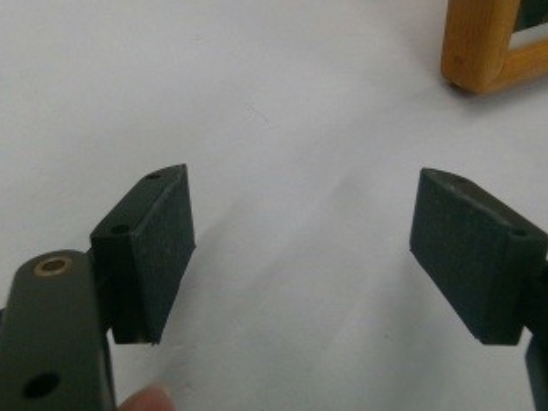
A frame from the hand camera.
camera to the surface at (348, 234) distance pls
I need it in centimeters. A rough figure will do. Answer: around 12cm
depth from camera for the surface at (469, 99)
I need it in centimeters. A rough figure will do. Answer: around 15cm
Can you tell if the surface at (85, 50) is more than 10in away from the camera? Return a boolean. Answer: false
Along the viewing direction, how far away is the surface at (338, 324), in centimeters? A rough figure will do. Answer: around 11cm
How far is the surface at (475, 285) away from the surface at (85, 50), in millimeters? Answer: around 162mm
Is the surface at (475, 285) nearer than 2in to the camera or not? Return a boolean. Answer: false
